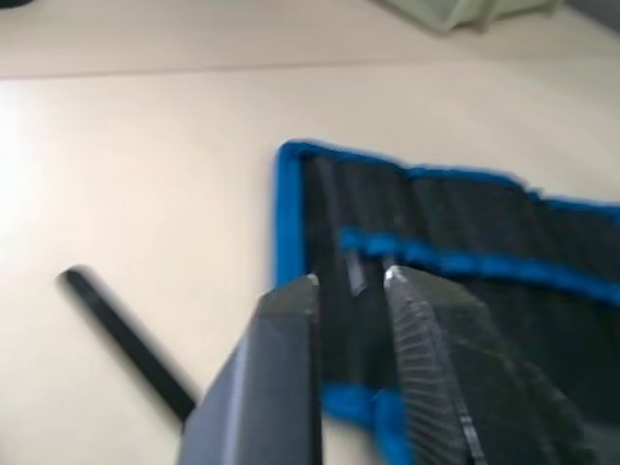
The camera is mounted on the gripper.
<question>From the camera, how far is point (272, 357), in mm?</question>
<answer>71</answer>
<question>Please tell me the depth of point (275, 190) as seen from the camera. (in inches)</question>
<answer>10.4</answer>
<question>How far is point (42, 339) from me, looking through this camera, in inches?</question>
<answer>7.0</answer>
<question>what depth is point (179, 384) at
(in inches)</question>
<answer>7.2</answer>
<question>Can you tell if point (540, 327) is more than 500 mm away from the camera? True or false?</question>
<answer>false</answer>
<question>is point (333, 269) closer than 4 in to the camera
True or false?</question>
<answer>false</answer>
